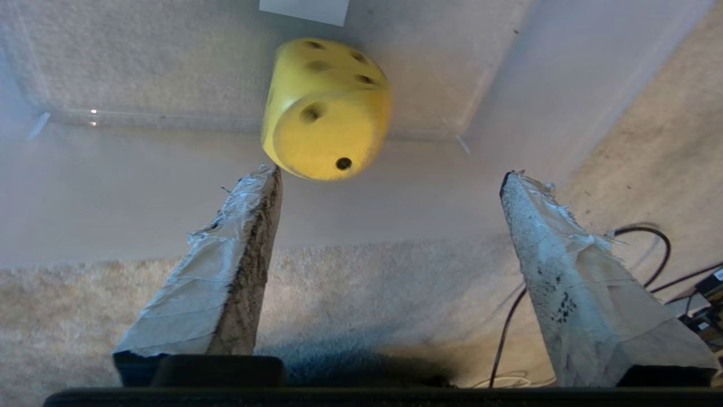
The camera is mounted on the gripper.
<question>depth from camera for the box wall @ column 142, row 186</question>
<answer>20.7 centimeters</answer>
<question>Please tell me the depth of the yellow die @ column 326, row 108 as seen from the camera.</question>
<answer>14.3 centimeters</answer>
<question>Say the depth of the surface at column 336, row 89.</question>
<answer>14.2 centimeters</answer>
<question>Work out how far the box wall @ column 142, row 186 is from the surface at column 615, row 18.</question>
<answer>29.3 centimeters</answer>
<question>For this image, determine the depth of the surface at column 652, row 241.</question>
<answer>51.8 centimeters</answer>
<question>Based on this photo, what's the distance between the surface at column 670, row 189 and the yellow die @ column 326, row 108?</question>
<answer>46.2 centimeters</answer>
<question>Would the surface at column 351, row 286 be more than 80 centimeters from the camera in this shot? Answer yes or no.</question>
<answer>no</answer>
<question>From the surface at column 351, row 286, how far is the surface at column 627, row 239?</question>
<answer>39.7 centimeters</answer>
